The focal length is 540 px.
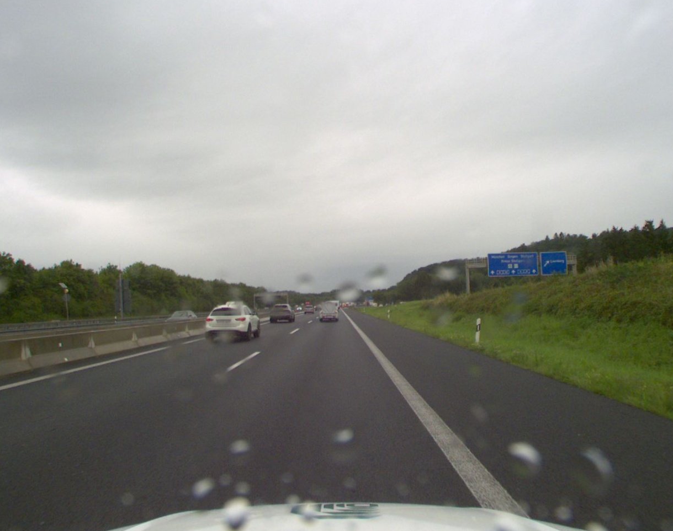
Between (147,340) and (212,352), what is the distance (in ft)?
14.3

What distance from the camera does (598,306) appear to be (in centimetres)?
1864

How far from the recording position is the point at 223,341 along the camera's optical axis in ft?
77.7

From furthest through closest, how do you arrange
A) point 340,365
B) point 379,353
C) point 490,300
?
1. point 490,300
2. point 379,353
3. point 340,365

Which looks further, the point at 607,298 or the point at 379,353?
the point at 607,298

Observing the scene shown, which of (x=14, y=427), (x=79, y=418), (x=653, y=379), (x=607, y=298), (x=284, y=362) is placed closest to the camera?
(x=14, y=427)

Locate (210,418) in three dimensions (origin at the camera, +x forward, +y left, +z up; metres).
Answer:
(7.13, 1.73, -2.07)

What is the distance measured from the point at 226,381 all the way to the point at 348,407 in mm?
3914

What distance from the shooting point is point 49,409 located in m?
8.00

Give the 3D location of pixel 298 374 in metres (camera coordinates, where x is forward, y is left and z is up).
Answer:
(11.82, 0.87, -2.41)

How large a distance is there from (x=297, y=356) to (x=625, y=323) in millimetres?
10090

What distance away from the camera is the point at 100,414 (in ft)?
25.0

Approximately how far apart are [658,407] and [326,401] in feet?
15.8

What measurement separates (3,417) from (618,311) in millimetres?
16970

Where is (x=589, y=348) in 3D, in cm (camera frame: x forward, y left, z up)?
(1508, -709, -233)

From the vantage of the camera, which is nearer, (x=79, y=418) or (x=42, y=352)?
(x=79, y=418)

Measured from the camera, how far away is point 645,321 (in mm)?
15409

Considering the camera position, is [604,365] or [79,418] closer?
[79,418]

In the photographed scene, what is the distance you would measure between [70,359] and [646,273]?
61.4ft

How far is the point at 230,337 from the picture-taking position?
75.5 feet

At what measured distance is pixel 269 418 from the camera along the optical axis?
7157 millimetres

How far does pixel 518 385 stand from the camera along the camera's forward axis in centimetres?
986

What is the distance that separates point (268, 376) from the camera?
38.0 ft
